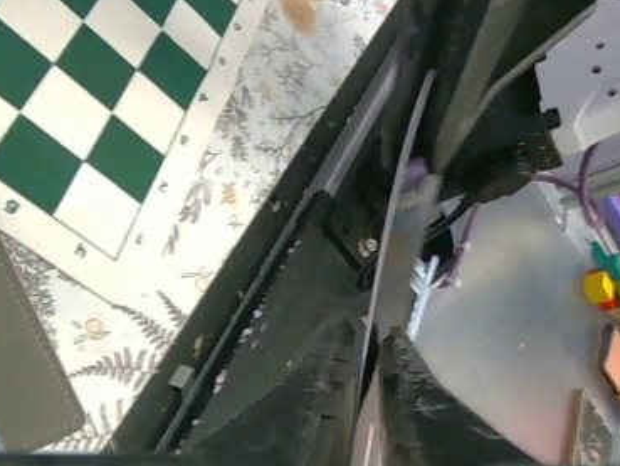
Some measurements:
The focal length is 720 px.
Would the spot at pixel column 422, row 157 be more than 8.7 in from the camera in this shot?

No.

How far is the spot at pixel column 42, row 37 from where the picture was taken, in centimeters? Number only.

37.8

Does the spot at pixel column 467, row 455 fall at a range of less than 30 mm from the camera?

No.

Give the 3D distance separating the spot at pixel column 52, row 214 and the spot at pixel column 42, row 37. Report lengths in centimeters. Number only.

9.5

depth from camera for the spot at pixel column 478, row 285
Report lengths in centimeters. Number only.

64.3

